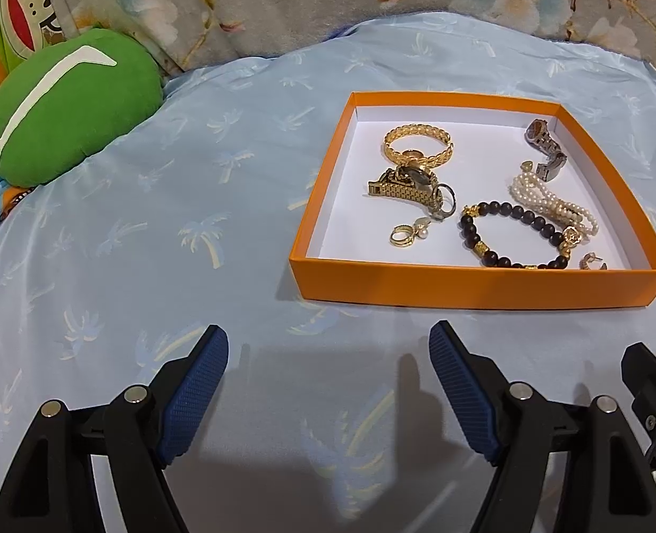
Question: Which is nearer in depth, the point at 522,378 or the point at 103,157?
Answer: point at 522,378

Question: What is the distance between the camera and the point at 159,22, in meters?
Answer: 0.372

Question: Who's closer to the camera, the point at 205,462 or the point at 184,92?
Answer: point at 205,462

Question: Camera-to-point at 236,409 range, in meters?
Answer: 0.132

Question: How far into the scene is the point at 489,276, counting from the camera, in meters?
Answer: 0.125

